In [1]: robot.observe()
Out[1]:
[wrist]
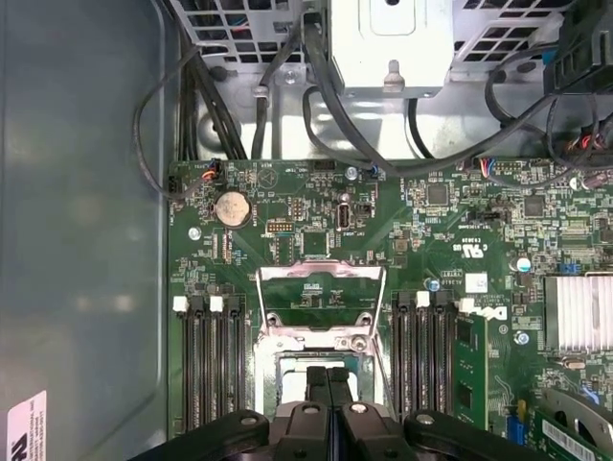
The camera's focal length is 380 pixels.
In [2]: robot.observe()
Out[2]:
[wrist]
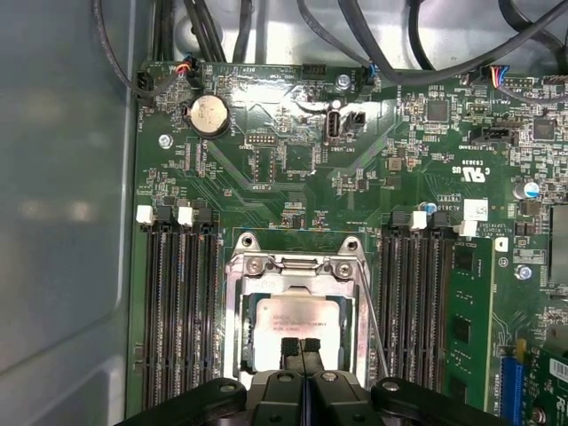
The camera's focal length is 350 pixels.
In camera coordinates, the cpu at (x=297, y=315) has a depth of 180 mm.
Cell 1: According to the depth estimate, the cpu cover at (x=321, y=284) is 227 mm from the camera.
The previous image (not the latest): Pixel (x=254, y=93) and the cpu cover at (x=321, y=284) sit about 127 mm from each other.
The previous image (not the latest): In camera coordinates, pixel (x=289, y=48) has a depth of 214 mm.
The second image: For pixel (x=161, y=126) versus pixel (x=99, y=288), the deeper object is pixel (x=161, y=126).
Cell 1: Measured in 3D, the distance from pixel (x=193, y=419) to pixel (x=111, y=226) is 125 mm.
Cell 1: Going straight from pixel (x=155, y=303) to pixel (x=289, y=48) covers 163 mm.
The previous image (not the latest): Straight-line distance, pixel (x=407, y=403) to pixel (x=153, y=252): 170 mm.
